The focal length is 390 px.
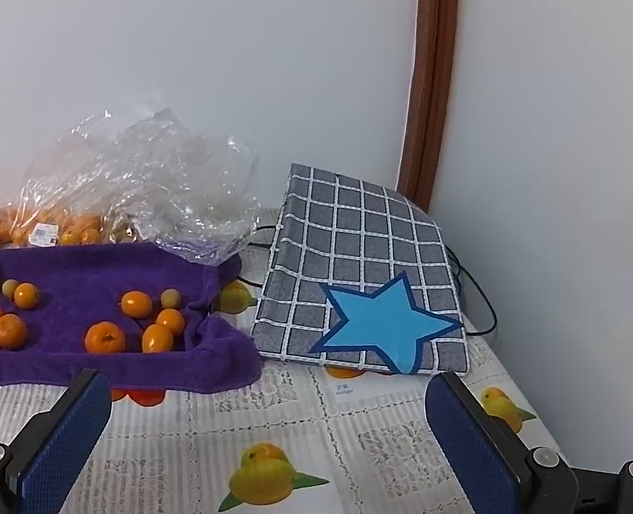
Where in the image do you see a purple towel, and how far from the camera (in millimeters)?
[86, 277], 452 millimeters

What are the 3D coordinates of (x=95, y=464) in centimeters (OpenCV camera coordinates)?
(-18.1, 17.7, 25.2)

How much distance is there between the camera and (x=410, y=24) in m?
0.597

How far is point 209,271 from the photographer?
44.7 centimetres

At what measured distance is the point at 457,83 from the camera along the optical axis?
1.938 ft

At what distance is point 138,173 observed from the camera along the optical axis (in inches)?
20.61

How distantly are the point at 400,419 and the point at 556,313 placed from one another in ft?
0.887

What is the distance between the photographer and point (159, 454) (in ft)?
0.906

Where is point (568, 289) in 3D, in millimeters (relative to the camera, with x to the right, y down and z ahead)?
(327, 39, 419)

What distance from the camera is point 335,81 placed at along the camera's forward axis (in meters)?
0.624

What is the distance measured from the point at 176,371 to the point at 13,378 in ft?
0.600

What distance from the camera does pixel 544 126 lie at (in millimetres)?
431

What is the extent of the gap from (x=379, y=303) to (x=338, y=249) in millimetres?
100

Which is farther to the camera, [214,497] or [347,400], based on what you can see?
[347,400]

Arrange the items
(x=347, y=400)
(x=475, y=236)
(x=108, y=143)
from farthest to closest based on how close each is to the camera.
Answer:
(x=475, y=236) → (x=108, y=143) → (x=347, y=400)

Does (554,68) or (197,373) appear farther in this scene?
(554,68)

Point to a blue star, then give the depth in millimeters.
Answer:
(385,325), 418 millimeters

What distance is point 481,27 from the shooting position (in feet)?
1.643

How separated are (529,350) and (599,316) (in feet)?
0.442
